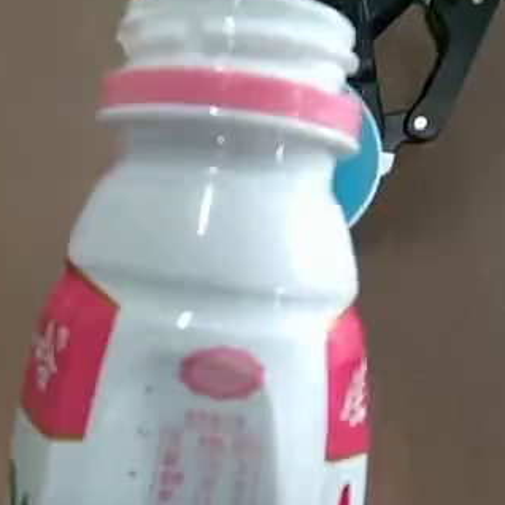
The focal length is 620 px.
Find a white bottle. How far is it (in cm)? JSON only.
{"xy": [189, 443], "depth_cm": 8.5}
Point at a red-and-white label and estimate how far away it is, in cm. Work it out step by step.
Pixel: (77, 316)
Edges: (46, 434), (88, 279)
Span in pixels = √((88 - 46)² + (434 - 279)²) = 161 px
Real span ≈ 2.3 cm
Depth = focal length · real span / span in pixels = 620 · 2.3 / 161 = 8.9 cm
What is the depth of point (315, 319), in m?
0.089
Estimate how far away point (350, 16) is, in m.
0.220
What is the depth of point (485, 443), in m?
0.259
